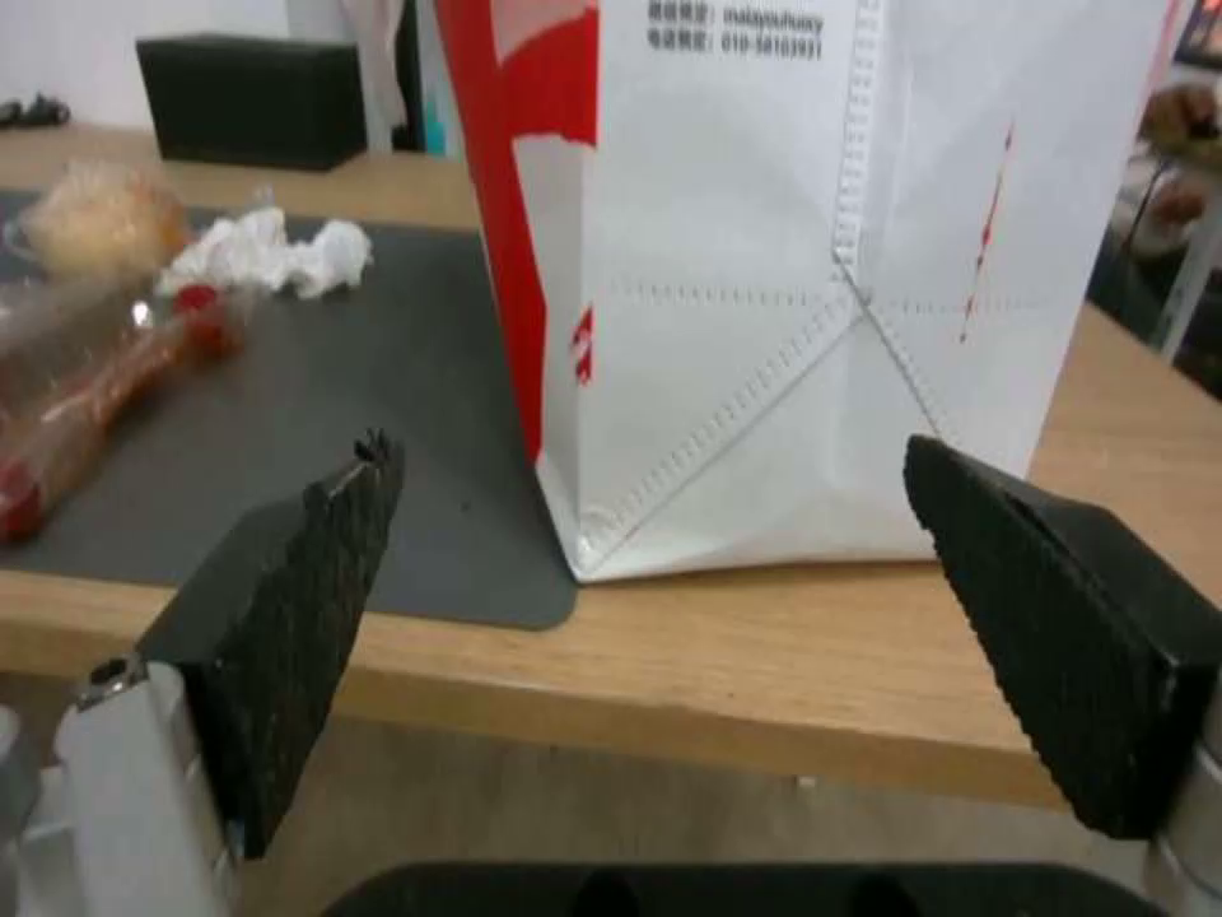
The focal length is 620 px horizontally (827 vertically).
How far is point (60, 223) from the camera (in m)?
0.424
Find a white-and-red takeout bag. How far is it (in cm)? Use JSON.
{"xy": [815, 283], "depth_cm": 22.5}
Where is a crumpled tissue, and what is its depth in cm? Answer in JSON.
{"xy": [273, 252], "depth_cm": 47.5}
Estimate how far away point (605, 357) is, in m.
0.234
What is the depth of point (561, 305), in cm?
23.6
